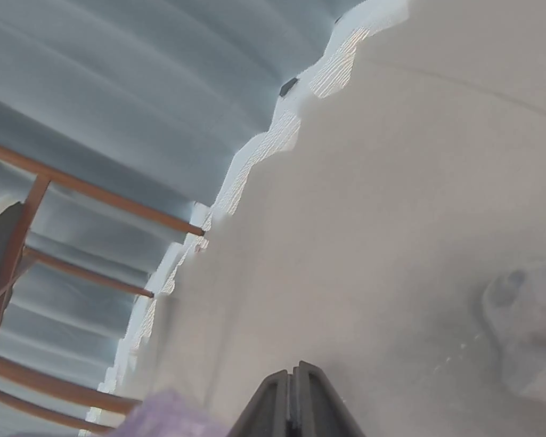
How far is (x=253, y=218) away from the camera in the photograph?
51.0 cm

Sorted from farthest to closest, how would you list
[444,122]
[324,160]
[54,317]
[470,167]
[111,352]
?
[111,352]
[54,317]
[324,160]
[444,122]
[470,167]

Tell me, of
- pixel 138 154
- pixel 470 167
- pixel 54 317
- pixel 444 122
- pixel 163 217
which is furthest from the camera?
pixel 54 317

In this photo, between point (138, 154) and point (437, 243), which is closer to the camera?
point (437, 243)

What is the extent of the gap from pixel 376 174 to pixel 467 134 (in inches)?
4.36

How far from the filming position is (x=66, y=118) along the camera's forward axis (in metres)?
0.457

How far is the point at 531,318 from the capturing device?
0.295 ft

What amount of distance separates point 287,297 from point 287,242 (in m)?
0.083

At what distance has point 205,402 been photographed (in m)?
0.391

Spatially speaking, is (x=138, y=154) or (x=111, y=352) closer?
(x=138, y=154)

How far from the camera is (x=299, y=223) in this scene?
1.274 feet

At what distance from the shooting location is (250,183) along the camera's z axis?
0.584 meters

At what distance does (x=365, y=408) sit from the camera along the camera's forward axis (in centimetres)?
19.8

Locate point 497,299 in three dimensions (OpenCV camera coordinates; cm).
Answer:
(11.0, 3.9, 10.6)

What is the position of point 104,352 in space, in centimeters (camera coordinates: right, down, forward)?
(-61.9, 47.0, 85.2)

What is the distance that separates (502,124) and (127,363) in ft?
3.722

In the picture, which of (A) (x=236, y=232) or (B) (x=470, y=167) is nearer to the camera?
(B) (x=470, y=167)

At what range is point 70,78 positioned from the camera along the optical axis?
1.500ft

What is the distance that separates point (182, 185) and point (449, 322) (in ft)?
1.821

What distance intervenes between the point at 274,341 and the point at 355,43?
0.560m

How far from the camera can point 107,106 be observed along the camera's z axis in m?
0.502

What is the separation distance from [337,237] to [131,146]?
1.502 feet

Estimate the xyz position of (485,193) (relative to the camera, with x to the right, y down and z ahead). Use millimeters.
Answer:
(179, -24, 194)
